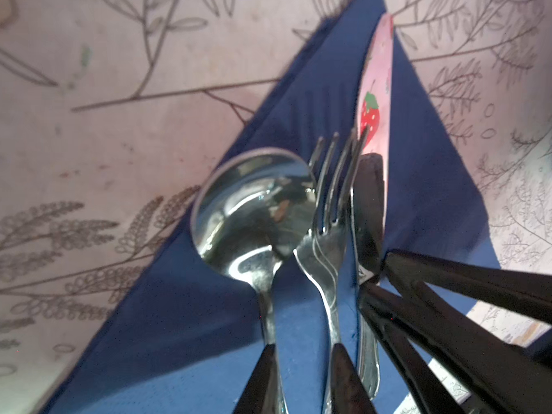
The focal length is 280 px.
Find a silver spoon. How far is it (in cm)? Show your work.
Location: (253, 214)
Opposite edges: (190, 221), (292, 252)
Size in pixels = sqrt((292 - 190)**2 + (252 - 221)**2) = 107 px
Real size ~ 3.1 cm
Depth = focal length * real size / size in pixels = 280 * 3.1 / 107 = 8.1 cm
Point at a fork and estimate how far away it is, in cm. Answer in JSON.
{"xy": [318, 252], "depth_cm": 9.9}
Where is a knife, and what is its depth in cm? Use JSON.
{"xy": [373, 105], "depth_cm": 8.7}
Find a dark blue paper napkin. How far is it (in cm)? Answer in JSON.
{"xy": [159, 375], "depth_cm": 8.8}
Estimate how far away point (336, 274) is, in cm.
11.0
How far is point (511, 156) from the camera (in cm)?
14.8
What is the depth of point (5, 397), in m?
0.071
